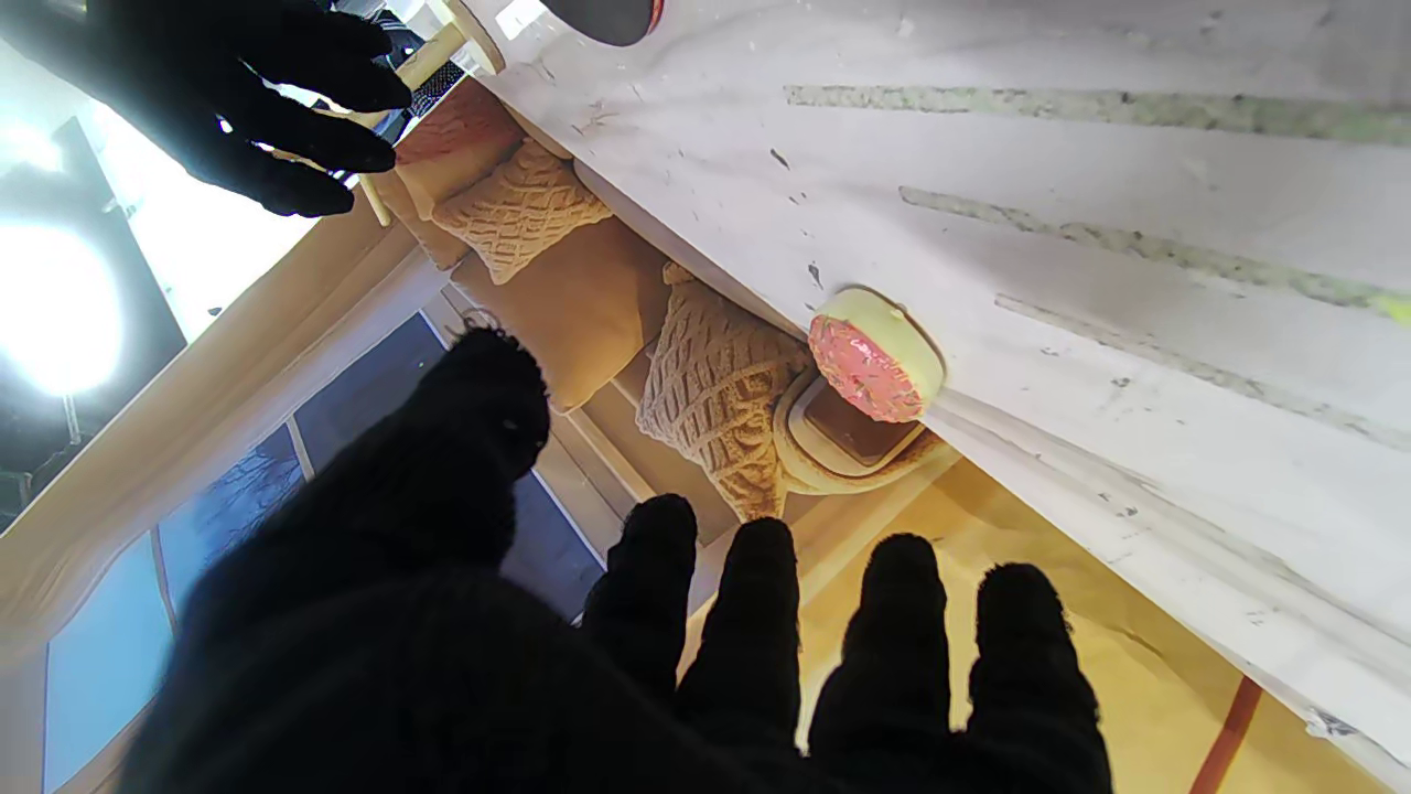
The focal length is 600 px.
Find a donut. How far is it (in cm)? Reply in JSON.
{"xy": [874, 356], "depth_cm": 30.6}
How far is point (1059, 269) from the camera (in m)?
0.192
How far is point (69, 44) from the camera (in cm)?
22.2
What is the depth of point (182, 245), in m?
3.496
